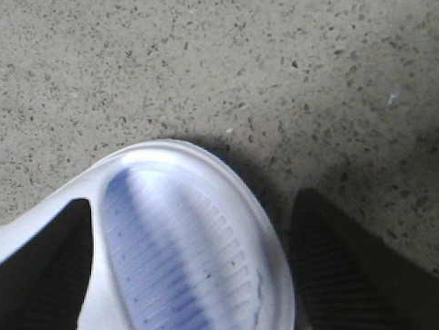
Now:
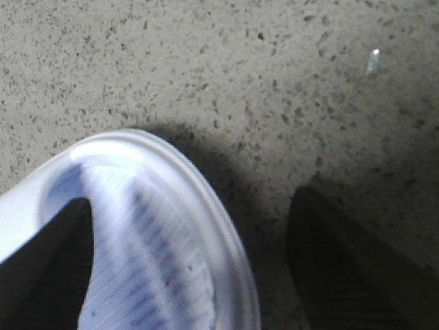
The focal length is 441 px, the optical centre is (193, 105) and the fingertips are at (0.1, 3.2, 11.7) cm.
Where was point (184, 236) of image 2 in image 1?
[228, 235]
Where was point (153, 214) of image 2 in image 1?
[198, 214]
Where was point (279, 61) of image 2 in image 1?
[311, 88]
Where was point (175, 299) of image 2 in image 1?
[217, 290]
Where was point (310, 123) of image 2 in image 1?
[337, 143]
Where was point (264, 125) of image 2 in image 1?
[295, 142]
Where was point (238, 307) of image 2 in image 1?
[278, 297]
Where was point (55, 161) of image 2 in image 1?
[106, 164]
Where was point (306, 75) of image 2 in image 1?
[335, 102]
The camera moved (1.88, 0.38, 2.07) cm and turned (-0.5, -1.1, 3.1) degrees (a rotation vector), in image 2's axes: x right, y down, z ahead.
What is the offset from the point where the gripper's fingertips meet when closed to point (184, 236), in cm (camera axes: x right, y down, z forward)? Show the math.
Match in image 1: (228, 235)
Lens distortion: small
Without the rotation = (228, 235) rotated by (0.5, 1.1, -3.1) degrees = (243, 229)
Disparity in x = 243 − 184 = 59 px
Pixels from centre = 243 − 193 = 50 px
Depth = (focal length × move right − pixels from centre × move ahead) / disparity = (441 × 1.88 − 50 × 2.07) / 59 = (829.08 − 103.5) / 59 = 725.58 / 59 = 12.3 cm
Right of the camera = (x − centre x) × depth / focal length = (184 − 193) × 12.3 / 441 = -0.3 cm
Down from the camera = (y − centre y) × depth / focal length = (236 − 105) × 12.3 / 441 = 3.7 cm
From the fingertips = (right, down, depth) − fingertips = (-0.3, 3.7, 12.3) − (0.1, 3.2, 11.7) = (-0.4, 0.5, 0.6) cm
Between the fingers? yes
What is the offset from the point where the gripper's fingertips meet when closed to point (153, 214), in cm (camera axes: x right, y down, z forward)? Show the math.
Match in image 1: (198, 214)
Lens distortion: small
Without the rotation = (198, 214) rotated by (0.5, 1.1, -3.1) degrees = (212, 209)
Disparity in x = 212 − 153 = 59 px
Pixels from centre = 212 − 193 = 19 px
Depth = (focal length × move right − pixels from centre × move ahead) / disparity = (441 × 1.88 − 19 × 2.07) / 59 = (829.08 − 39.33) / 59 = 789.75 / 59 = 13.4 cm
Right of the camera = (x − centre x) × depth / focal length = (153 − 193) × 13.4 / 441 = -1.2 cm
Down from the camera = (y − centre y) × depth / focal length = (214 − 105) × 13.4 / 441 = 3.3 cm
From the fingertips = (right, down, depth) − fingertips = (-1.2, 3.3, 13.4) − (0.1, 3.2, 11.7) = (-1.3, 0.1, 1.7) cm
Between the fingers? no
